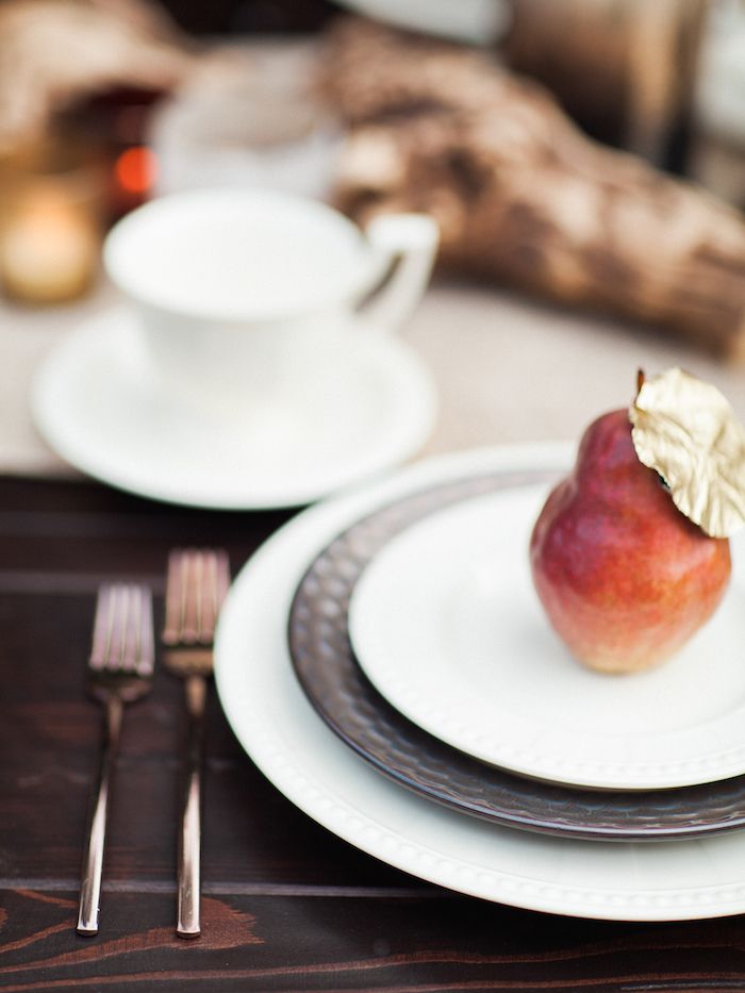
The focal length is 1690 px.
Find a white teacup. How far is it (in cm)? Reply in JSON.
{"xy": [260, 284], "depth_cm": 71.7}
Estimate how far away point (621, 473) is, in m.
0.531
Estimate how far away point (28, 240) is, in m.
0.812
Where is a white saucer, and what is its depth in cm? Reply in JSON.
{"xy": [217, 445], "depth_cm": 70.2}
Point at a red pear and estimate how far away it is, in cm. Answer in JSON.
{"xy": [622, 557], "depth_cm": 53.4}
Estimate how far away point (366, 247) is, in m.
0.727
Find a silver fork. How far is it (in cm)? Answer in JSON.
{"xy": [195, 666], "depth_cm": 58.6}
